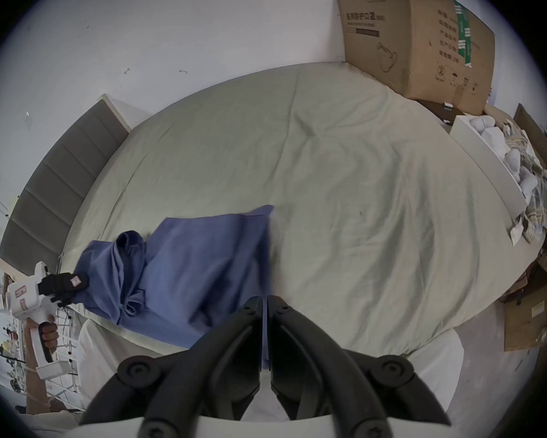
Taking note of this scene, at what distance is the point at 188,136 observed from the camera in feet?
1.54

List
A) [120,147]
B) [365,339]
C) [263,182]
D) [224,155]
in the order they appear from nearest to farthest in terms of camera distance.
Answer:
[365,339] < [263,182] < [224,155] < [120,147]

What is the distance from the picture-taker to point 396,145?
28.4cm

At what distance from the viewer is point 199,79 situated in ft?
2.56

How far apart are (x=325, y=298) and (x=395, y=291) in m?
0.09

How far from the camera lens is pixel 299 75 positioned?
1.932ft

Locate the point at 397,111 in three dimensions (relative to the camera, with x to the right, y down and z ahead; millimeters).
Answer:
(339, -293, 350)

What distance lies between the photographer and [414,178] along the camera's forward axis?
23.8cm

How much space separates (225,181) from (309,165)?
0.498 feet

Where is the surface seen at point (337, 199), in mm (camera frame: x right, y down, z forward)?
(93, -28, 247)

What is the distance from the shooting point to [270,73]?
68.9 centimetres

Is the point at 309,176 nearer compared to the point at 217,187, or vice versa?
the point at 309,176

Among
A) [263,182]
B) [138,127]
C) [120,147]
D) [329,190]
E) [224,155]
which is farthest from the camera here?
[138,127]

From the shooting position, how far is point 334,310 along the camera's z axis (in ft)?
0.57

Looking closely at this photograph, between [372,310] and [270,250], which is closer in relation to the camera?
[372,310]

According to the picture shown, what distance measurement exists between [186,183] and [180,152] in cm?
15.1

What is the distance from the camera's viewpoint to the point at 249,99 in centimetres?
52.1

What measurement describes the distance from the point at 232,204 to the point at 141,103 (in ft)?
4.01

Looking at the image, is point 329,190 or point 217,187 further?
point 217,187

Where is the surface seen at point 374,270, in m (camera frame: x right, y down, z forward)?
(0.122, 0.060, 0.186)

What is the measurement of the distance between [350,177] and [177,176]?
35.6cm

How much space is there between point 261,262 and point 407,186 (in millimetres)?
257

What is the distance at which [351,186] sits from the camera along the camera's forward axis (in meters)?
0.25
